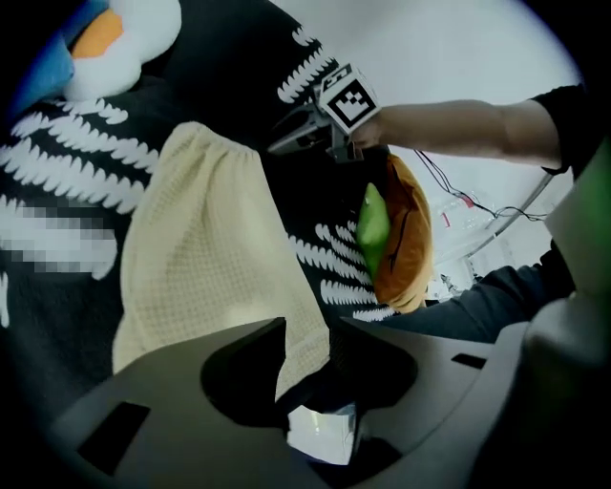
Give me the difference in range between the orange cushion seen at (410, 239) and the surface at (399, 138), the first being farther.
roughly 12.5cm
Find the distance between the surface at (416, 239) and the camera.
roughly 30.3cm
Is the surface at (347, 222) or the surface at (392, 290) the nearer one?
the surface at (392, 290)
